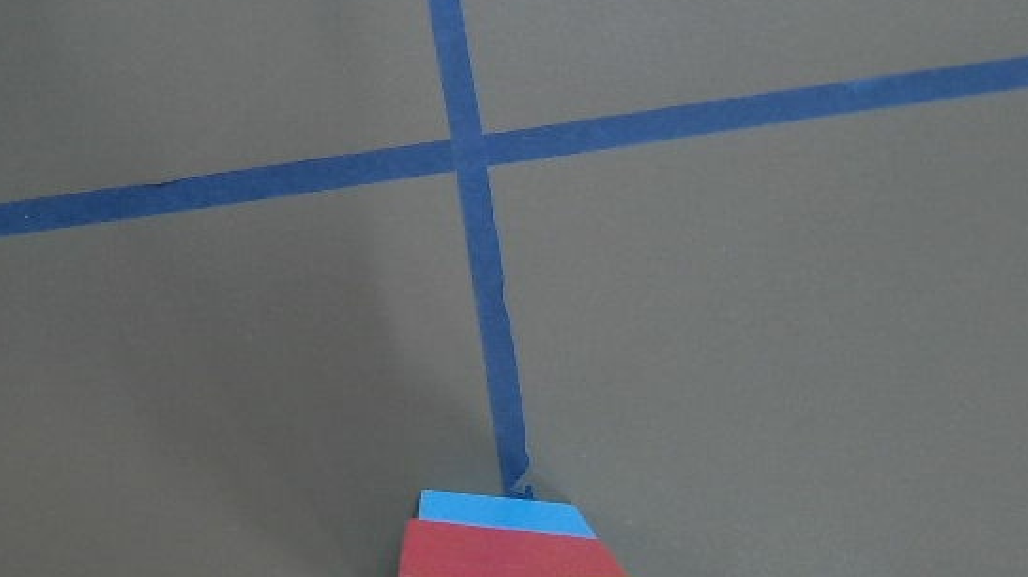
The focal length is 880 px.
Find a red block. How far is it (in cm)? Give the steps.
Pixel: (440, 551)
Opposite edges: (403, 550), (607, 550)
Apparent size = 607 - 403 = 204 px
Real size ≈ 5.1 cm
Distance = focal length * real size / apparent size = 880 * 5.1 / 204 = 22.0 cm
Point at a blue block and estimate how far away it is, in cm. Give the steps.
Pixel: (530, 515)
Opposite edges: (419, 504), (585, 521)
Apparent size = sqrt((585 - 419)^2 + (521 - 504)^2) = 167 px
Real size ≈ 4.9 cm
Distance = focal length * real size / apparent size = 880 * 4.9 / 167 = 25.8 cm
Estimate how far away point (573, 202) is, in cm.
27.5
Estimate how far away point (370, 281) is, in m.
0.273
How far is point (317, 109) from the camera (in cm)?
27.1
